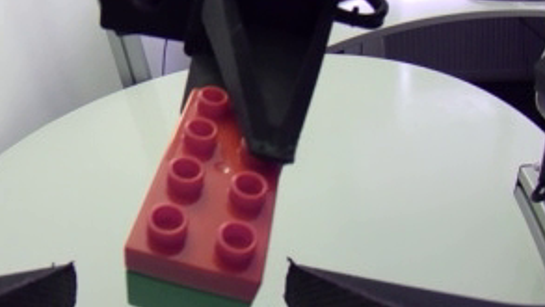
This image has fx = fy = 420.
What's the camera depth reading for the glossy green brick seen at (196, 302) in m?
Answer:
0.096 m
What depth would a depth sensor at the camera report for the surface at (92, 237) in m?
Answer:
0.462 m
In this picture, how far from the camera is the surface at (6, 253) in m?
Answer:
0.445 m
